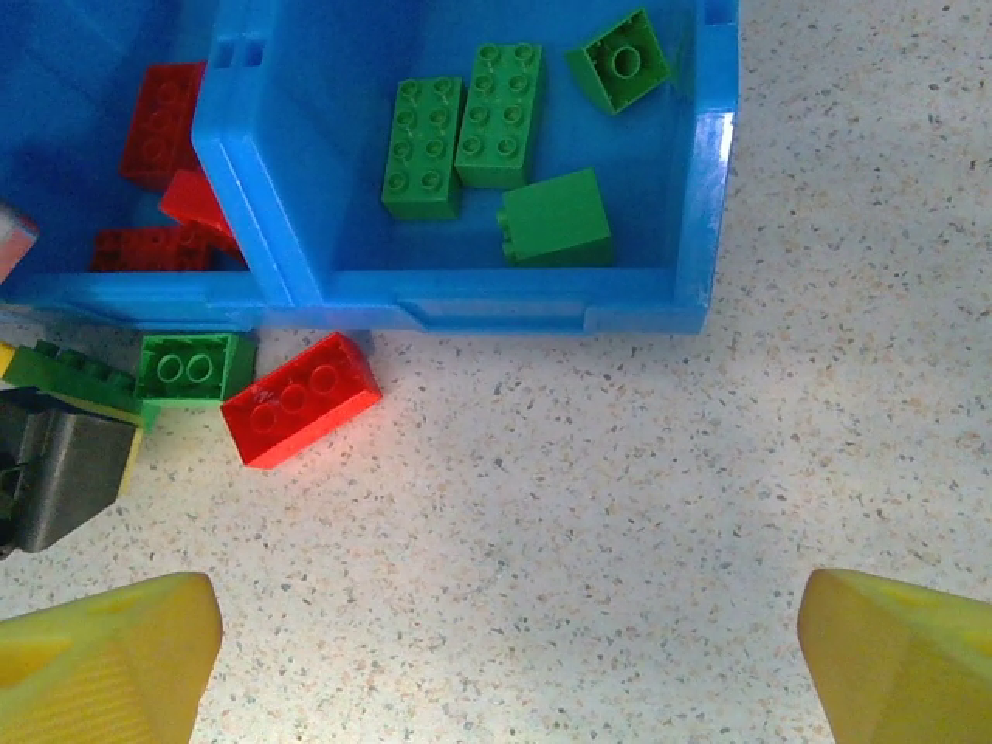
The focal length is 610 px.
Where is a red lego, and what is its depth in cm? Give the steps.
Position in the image: (321, 388)
Edges: (235, 443), (365, 361)
Apparent size = √((365 − 235)² + (443 − 361)²) = 154 px
Real size ≈ 6.6 cm
Distance from the camera = focal length × real size / apparent size = 610 × 6.6 / 154 = 26.1 cm
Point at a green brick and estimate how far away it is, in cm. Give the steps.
Position in the image: (498, 140)
Edges: (489, 186), (514, 45)
Apparent size = √((514 − 489)² + (186 − 45)²) = 143 px
Real size ≈ 6.3 cm
Distance from the camera = focal length × real size / apparent size = 610 × 6.3 / 143 = 26.9 cm
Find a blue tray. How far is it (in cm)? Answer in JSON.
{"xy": [290, 130], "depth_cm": 20.4}
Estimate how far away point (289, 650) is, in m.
0.261
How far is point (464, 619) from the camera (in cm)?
24.9
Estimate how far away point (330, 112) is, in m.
0.231
